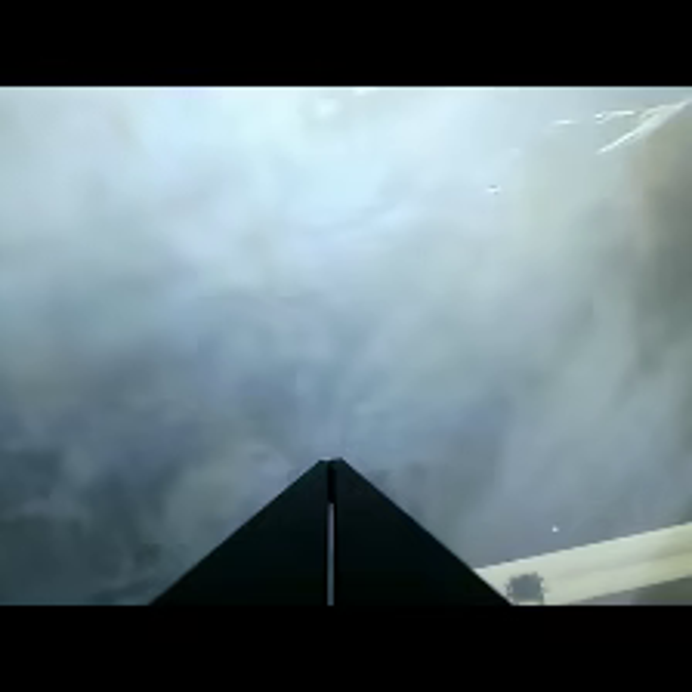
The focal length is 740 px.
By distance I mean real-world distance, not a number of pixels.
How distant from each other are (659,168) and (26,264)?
1.042 feet

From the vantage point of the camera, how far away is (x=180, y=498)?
378mm

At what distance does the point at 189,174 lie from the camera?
0.366m

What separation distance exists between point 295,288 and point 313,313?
0.015 metres

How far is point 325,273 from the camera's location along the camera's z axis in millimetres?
370

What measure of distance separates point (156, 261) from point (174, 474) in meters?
0.108

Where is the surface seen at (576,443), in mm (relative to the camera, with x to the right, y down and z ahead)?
(129, 43, 377)

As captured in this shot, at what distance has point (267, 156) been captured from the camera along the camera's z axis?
366 mm

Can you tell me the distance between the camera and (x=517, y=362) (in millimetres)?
374

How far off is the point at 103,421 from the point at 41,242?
9.4 cm

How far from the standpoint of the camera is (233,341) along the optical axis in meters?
0.372

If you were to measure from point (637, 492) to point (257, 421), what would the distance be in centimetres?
19.8

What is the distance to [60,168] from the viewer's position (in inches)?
14.37

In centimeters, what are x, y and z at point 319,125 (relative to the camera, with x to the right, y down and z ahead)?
(-0.1, -11.5, 36.6)

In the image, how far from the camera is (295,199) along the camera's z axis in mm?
368

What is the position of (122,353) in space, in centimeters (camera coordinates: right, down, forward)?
(-10.0, -0.2, 37.2)

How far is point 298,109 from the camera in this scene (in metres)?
0.365

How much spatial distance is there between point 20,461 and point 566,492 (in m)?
0.278
